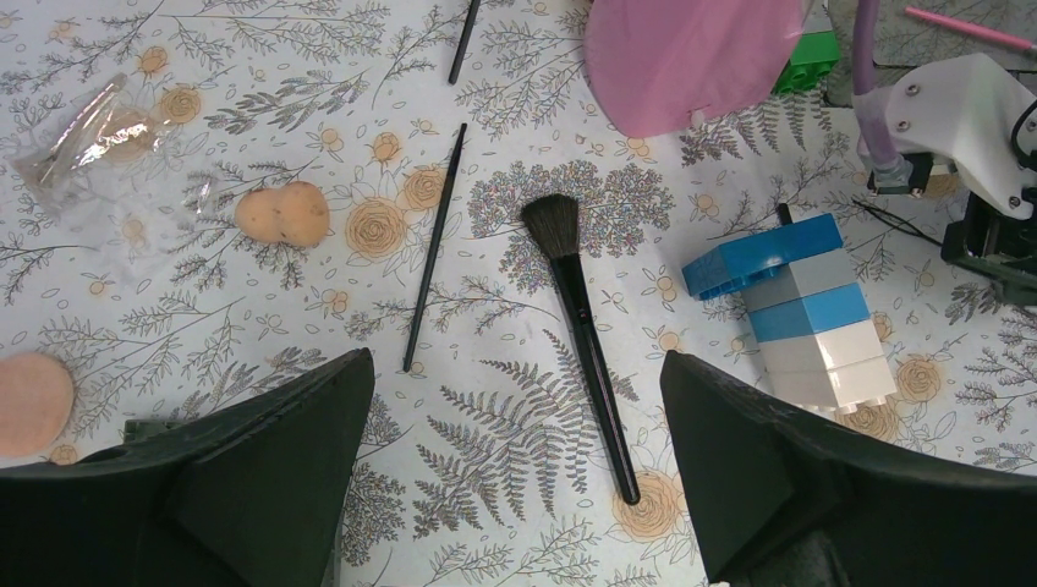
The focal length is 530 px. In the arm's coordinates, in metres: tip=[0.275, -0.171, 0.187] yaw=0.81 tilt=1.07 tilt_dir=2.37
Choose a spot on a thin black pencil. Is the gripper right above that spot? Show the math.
Thin black pencil: at (455, 155)
Spot straight below the gripper: (512, 385)
Error right in the image ≈ -0.037 m
Error up in the image ≈ 0.147 m
Image right, in the arm's axes = (cos(yaw), sin(yaw)) = (cos(0.81), sin(0.81)) = (0.689, 0.724)
Image up, in the arm's axes = (-sin(yaw), cos(yaw)) = (-0.724, 0.689)
Move = error right × image right + error up × image up = -0.037 × (0.689, 0.724) + 0.147 × (-0.724, 0.689) = (-0.132, 0.074) m
Target = tip + move = (0.275, -0.171) + (-0.132, 0.074) = (0.143, -0.097) m
Length of the move = √((-0.132)² + 0.074²) = 0.151 m
Lined up (within 0.02 m)? 0.151 ≥ 0.02, so no
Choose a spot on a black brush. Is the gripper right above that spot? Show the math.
Black brush: at (549, 213)
Spot straight below the gripper: (512, 385)
Error right in the image ≈ 0.022 m
Error up in the image ≈ 0.103 m
Image right, in the arm's axes = (cos(yaw), sin(yaw)) = (cos(0.81), sin(0.81)) = (0.689, 0.724)
Image up, in the arm's axes = (-sin(yaw), cos(yaw)) = (-0.724, 0.689)
Move = error right × image right + error up × image up = 0.022 × (0.689, 0.724) + 0.103 × (-0.724, 0.689) = (-0.059, 0.087) m
Target = tip + move = (0.275, -0.171) + (-0.059, 0.087) = (0.216, -0.084) m
Length of the move = √((-0.059)² + 0.087²) = 0.105 m
Lined up (within 0.02 m)? 0.105 ≥ 0.02, so no
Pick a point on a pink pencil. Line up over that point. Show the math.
Pink pencil: at (992, 36)
Spot straight below the gripper: (512, 385)
Error right in the image ≈ 0.325 m
Error up in the image ≈ 0.232 m
Image right, in the arm's axes = (cos(yaw), sin(yaw)) = (cos(0.81), sin(0.81)) = (0.689, 0.724)
Image up, in the arm's axes = (-sin(yaw), cos(yaw)) = (-0.724, 0.689)
Move = error right × image right + error up × image up = 0.325 × (0.689, 0.724) + 0.232 × (-0.724, 0.689) = (0.056, 0.395) m
Target = tip + move = (0.275, -0.171) + (0.056, 0.395) = (0.331, 0.224) m
Length of the move = √(0.056² + 0.395²) = 0.399 m
Lined up already (within 0.02 m)? 0.399 ≥ 0.02, so no
